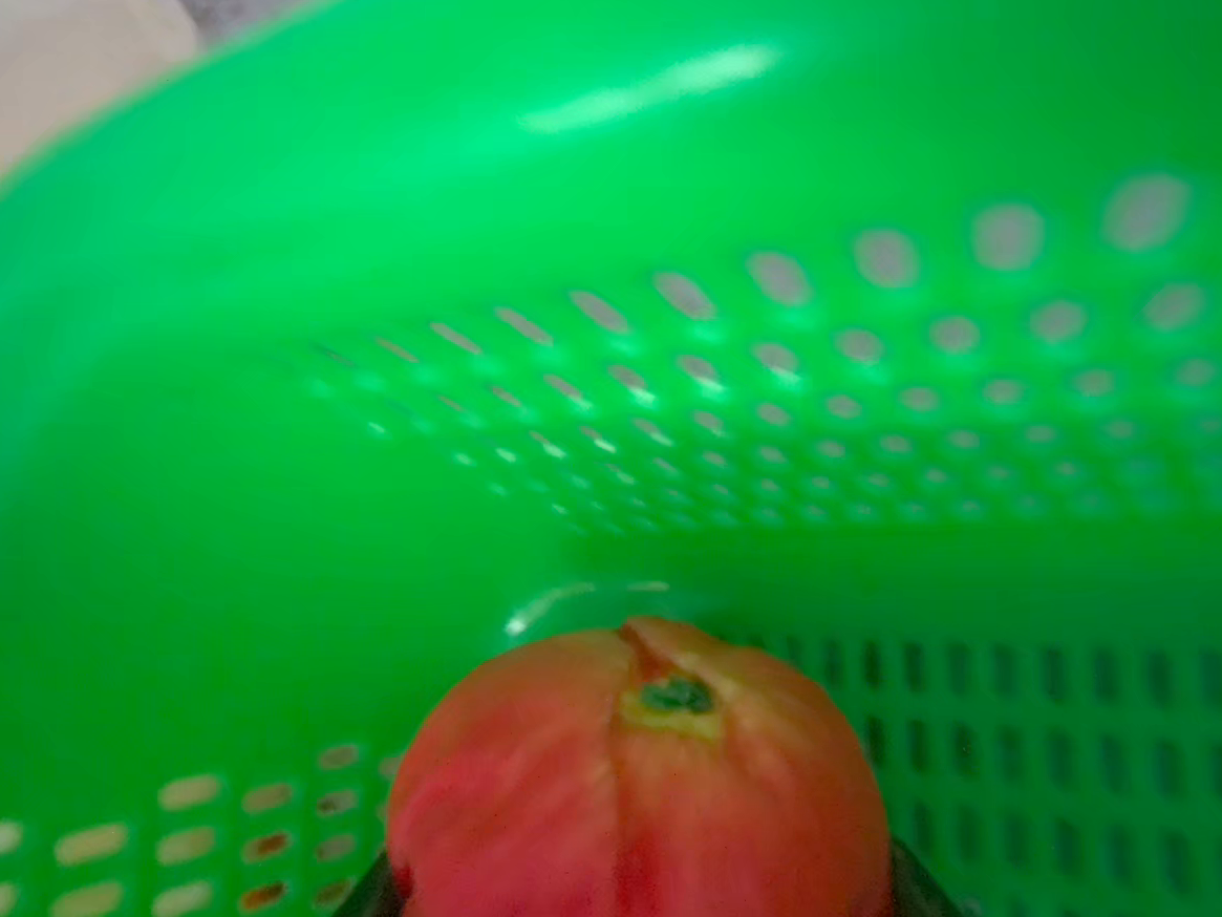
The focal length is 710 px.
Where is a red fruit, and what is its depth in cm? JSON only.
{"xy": [643, 840], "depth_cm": 7.3}
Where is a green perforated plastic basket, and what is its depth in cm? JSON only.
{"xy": [992, 277], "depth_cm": 5.0}
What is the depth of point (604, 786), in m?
0.08
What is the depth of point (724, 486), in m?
0.10
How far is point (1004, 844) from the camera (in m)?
0.11
